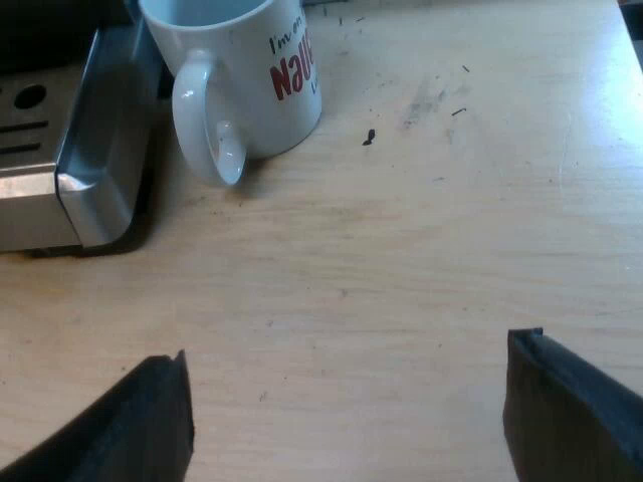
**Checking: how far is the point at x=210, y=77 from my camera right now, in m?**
Looks like 0.295 metres.

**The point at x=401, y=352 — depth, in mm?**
It's roughly 291 millimetres from the lens.

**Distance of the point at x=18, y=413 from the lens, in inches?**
The point at x=18, y=413 sits about 12.0 inches away.

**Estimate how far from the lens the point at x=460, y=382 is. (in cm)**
Approximately 27.9 centimetres.

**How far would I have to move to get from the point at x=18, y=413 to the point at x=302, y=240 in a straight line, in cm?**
It's about 16.6 centimetres.

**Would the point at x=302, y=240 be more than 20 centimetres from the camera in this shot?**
Yes.

